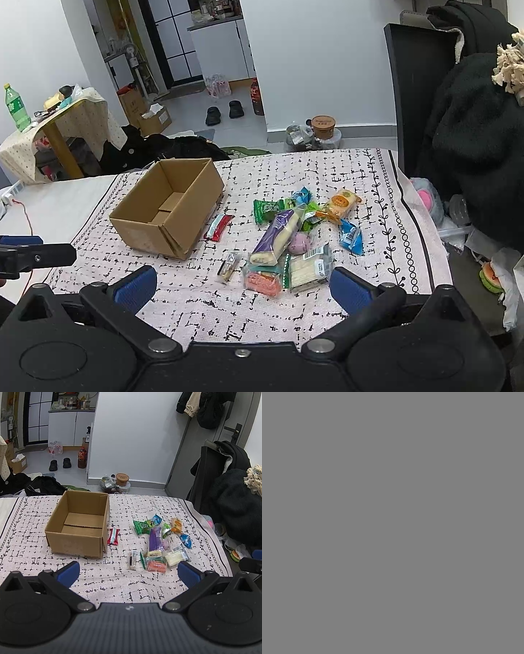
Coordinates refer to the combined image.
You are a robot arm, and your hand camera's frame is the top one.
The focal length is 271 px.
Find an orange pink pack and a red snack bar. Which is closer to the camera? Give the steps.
Orange pink pack: at (262, 280), depth ≈ 40.6 cm
Red snack bar: at (218, 227), depth ≈ 53.9 cm
Comparison: 40.6 < 53.9
Closer to the camera: orange pink pack
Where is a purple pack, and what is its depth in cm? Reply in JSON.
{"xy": [273, 238], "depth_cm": 43.4}
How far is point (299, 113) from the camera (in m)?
1.544
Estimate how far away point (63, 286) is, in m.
0.496
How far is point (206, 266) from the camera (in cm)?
48.7
